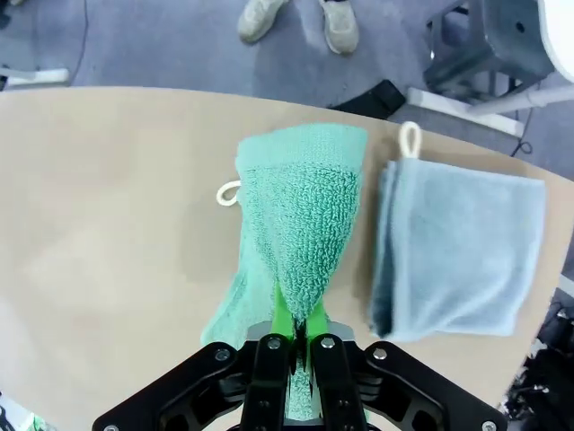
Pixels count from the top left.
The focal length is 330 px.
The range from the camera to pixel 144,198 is 313 mm.
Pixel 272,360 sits 97 mm from the camera.
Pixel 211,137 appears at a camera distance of 297 mm.
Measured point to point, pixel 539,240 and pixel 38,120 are 581 mm apart.
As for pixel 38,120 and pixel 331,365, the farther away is pixel 38,120.
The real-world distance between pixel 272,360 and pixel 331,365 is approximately 19 mm.
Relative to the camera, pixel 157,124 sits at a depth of 298 mm.
